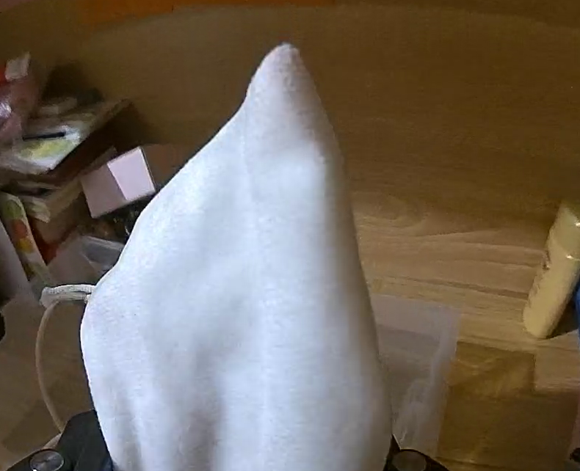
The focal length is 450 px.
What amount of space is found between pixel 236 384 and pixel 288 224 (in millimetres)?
27

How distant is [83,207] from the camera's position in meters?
0.340

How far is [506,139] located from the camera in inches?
11.02

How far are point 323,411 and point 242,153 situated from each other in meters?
0.041

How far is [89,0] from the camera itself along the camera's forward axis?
0.308 meters

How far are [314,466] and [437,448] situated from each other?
0.697 feet

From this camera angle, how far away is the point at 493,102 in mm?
270

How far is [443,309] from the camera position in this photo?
8.81 inches

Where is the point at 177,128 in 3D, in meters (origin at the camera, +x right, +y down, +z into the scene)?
(-0.090, -0.089, 0.356)

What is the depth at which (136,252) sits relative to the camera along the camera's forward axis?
7.7 centimetres

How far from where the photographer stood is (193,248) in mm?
73

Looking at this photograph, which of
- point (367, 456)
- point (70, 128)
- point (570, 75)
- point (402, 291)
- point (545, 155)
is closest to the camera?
point (367, 456)

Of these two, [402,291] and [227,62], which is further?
[402,291]

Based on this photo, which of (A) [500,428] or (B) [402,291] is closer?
(A) [500,428]

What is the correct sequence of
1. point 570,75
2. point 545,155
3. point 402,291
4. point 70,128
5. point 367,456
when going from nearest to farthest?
point 367,456
point 570,75
point 545,155
point 70,128
point 402,291

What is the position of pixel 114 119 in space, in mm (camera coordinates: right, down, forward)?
(-149, -103, 363)

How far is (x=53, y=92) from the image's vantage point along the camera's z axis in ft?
1.203

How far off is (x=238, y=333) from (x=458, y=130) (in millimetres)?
265

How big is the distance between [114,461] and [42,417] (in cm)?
23.8

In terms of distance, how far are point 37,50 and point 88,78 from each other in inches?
2.57

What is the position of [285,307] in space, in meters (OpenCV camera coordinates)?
(-0.001, 0.011, 0.067)

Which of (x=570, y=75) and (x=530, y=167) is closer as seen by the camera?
(x=570, y=75)

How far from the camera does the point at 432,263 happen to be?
0.350 meters
